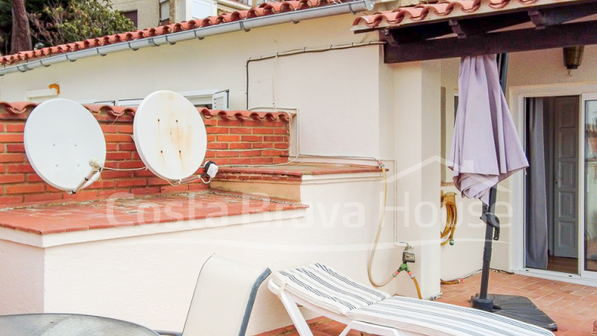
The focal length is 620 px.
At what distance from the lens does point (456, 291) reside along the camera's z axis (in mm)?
7462

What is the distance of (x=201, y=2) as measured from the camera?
105ft

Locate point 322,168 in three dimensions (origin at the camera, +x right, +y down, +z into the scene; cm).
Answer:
(27, 1, 671)

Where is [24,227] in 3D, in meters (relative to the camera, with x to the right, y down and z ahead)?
(-1.90, 0.42, 4.34)

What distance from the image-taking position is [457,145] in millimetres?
6058

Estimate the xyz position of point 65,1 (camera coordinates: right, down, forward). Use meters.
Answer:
(-8.62, -6.16, 23.71)

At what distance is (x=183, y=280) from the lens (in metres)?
5.17

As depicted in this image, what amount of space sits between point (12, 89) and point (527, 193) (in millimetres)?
10439

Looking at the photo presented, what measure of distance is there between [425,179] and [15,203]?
13.6 ft

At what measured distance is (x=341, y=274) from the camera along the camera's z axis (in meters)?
6.02

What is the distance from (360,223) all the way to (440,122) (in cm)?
158

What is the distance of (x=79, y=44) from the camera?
34.2ft

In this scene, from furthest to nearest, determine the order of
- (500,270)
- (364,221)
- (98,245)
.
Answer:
(500,270), (364,221), (98,245)

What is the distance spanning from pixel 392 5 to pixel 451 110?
1.87m

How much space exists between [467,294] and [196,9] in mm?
27284

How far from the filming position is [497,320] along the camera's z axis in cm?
453

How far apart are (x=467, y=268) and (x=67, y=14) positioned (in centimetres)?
1950

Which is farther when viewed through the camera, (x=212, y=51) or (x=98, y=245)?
(x=212, y=51)

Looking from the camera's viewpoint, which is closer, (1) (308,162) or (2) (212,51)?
(1) (308,162)

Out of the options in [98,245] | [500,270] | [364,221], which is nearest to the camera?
[98,245]

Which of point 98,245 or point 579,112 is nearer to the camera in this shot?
point 98,245

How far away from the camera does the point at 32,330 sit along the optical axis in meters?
3.03

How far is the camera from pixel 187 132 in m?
6.18
